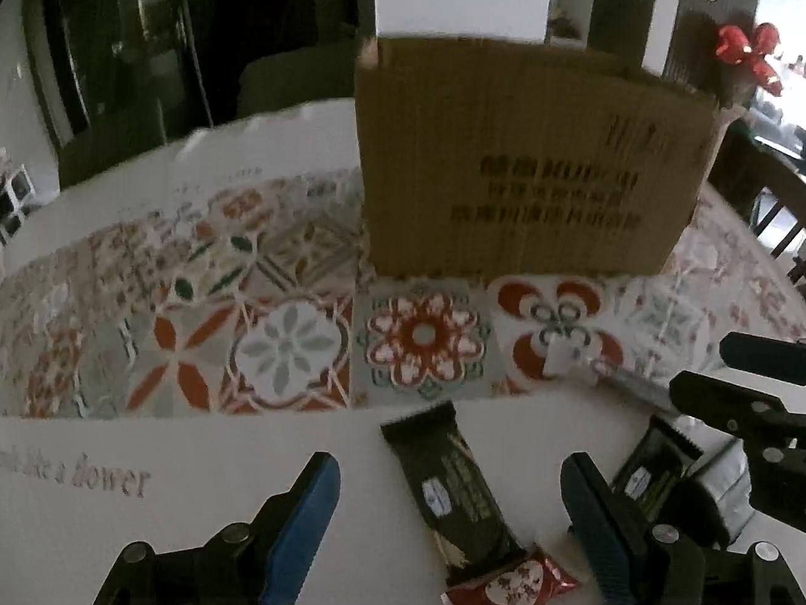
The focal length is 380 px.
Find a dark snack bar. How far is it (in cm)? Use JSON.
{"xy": [454, 492], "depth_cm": 17.3}
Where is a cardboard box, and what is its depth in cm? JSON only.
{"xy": [529, 161], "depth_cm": 19.2}
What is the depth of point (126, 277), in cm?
27.6
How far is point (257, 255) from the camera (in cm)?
28.4
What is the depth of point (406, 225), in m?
0.23
